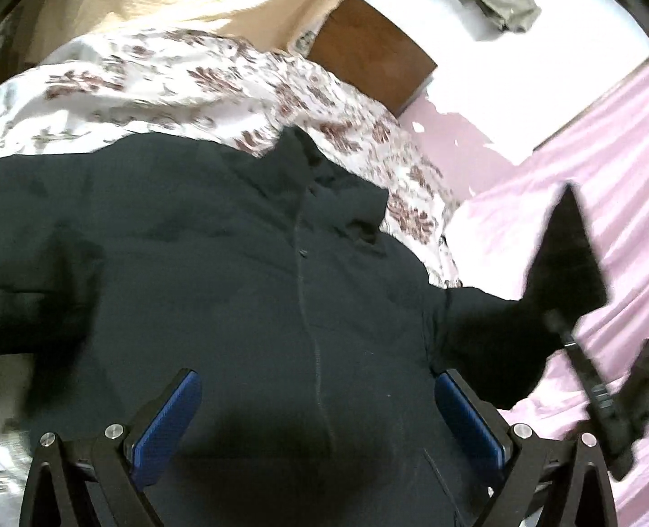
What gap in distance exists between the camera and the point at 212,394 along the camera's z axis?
0.180 meters

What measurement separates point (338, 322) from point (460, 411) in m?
0.230

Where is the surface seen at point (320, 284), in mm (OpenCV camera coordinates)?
(-5, 25, 324)

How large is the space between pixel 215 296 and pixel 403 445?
0.261 m

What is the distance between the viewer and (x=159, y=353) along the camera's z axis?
0.556 feet

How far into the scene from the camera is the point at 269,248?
30.4cm

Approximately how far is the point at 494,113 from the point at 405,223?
0.988m

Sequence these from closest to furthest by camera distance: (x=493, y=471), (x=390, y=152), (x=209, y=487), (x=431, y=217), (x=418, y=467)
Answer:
(x=493, y=471) < (x=209, y=487) < (x=418, y=467) < (x=431, y=217) < (x=390, y=152)

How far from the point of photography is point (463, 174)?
1136mm

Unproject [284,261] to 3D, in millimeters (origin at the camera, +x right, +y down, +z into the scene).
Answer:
(-44, -3, 309)

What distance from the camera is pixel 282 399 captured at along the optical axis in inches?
8.40

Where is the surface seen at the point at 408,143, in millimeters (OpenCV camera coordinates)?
(395, -578, 1192)

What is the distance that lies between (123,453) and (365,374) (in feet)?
0.895

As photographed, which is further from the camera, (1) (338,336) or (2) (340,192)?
(2) (340,192)

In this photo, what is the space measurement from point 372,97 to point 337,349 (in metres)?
1.583

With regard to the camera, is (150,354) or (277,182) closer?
(150,354)

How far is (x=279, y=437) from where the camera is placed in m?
0.190

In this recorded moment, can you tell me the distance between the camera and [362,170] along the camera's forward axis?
0.654 metres

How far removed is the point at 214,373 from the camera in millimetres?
191

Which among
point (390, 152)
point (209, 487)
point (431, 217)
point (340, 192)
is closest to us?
point (209, 487)

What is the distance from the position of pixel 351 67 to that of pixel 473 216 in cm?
106.2

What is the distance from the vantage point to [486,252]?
782 millimetres
